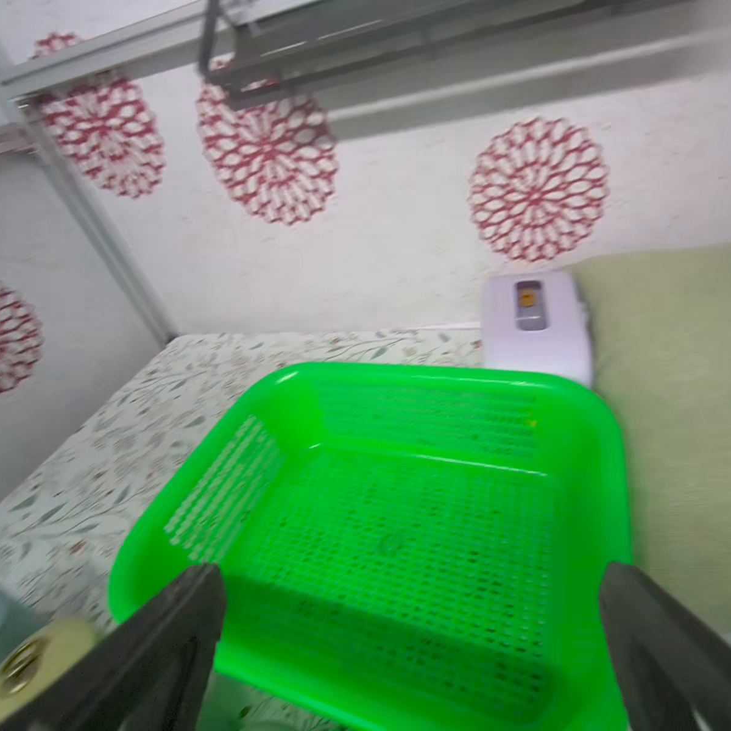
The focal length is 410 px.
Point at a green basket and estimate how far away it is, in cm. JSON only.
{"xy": [401, 504], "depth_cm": 42.5}
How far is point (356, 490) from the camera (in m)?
0.449
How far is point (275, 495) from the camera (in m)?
0.461
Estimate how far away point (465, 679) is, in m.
0.301
